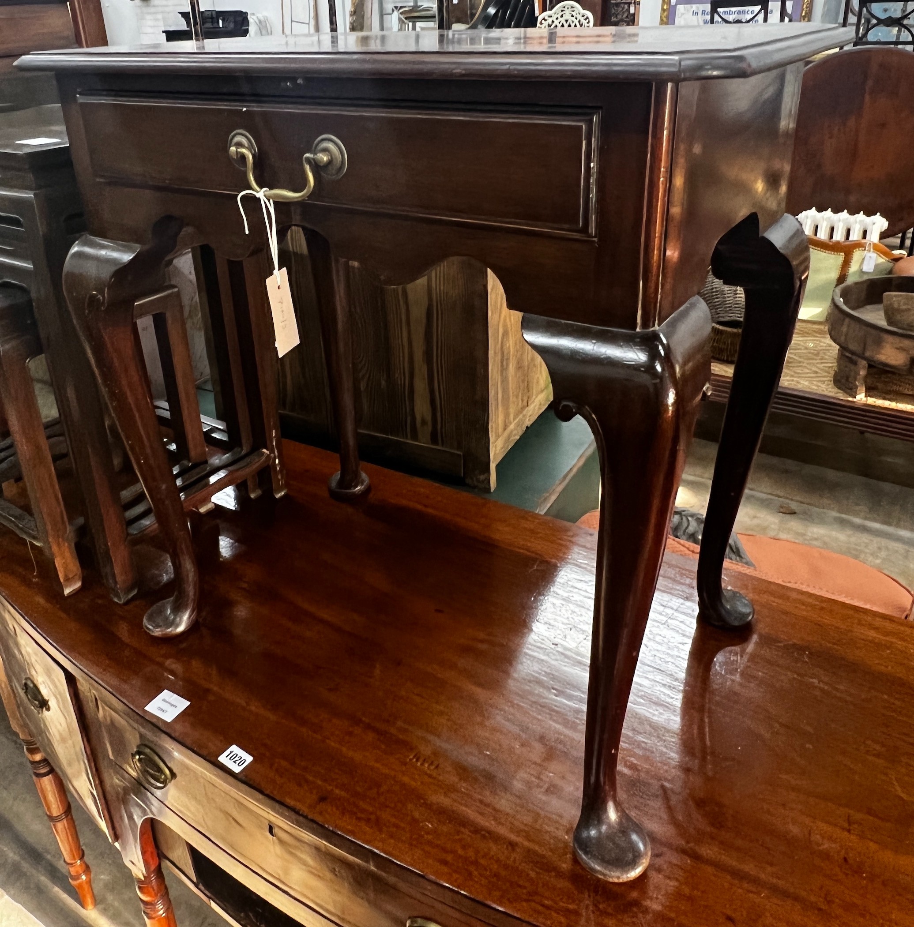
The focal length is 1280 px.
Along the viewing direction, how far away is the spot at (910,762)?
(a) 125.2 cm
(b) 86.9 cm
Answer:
(a)
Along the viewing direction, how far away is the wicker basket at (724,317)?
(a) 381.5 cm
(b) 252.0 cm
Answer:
(b)
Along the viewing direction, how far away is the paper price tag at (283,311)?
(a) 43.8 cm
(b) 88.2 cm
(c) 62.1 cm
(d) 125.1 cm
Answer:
(d)
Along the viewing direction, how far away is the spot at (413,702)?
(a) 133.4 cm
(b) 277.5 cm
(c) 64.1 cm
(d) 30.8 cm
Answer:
(a)
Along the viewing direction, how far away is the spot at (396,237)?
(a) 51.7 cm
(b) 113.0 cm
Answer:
(b)
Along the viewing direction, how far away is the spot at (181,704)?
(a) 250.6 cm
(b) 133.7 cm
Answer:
(b)
